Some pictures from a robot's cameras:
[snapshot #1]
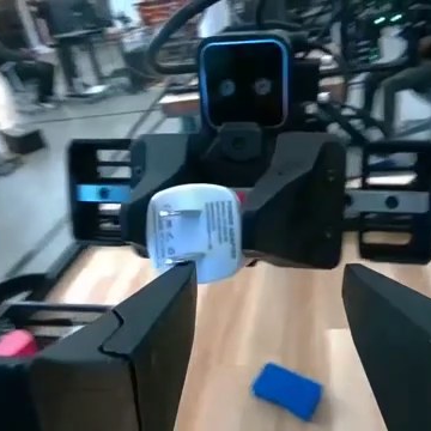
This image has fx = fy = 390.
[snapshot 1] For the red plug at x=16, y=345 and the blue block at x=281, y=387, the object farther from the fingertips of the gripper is the red plug.
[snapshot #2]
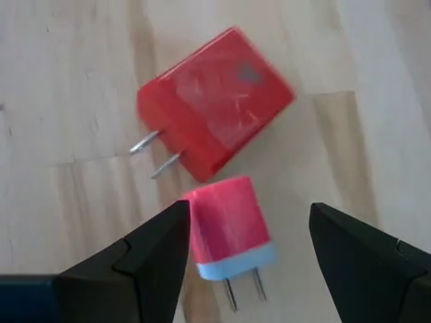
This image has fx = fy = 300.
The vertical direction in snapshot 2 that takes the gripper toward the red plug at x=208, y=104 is up.
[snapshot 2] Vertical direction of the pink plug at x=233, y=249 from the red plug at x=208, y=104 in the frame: down
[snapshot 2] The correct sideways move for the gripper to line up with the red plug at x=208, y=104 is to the left.
